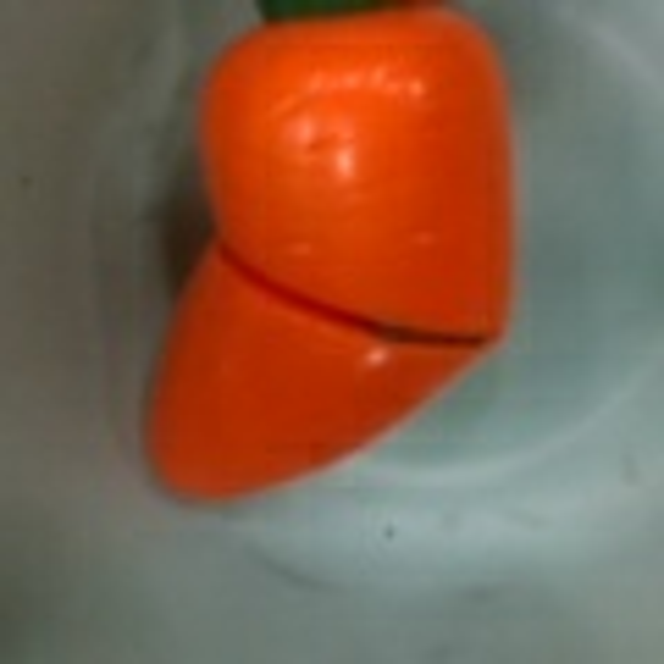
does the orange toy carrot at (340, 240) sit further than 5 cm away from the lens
Yes.
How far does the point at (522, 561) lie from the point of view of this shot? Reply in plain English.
The camera is 13.5 cm from the point at (522, 561).
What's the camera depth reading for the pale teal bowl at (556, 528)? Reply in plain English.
The depth is 13.6 cm.
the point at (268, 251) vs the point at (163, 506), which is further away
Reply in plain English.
The point at (163, 506) is more distant.
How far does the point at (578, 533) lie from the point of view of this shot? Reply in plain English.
Depth: 13.4 cm.
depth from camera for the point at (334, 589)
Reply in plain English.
About 13.3 cm from the camera.
